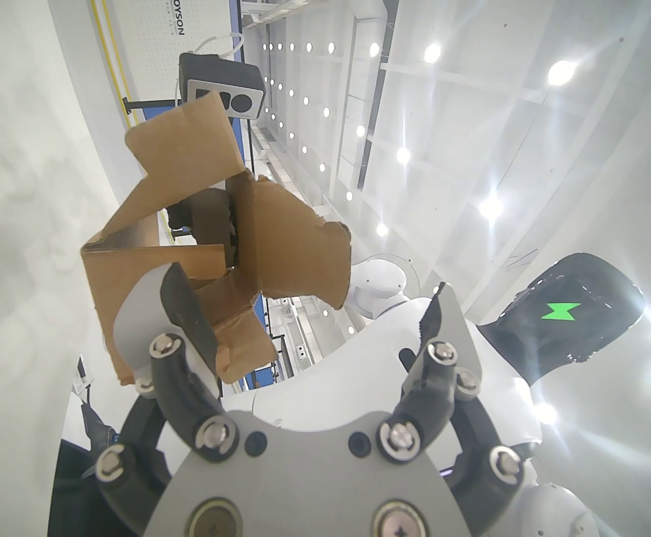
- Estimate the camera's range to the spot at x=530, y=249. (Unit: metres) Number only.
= 3.82
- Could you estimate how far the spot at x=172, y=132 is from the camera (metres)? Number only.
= 0.08
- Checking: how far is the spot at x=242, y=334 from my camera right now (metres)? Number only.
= 0.13
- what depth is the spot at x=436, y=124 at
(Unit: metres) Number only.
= 4.15
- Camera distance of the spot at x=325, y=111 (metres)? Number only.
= 6.02
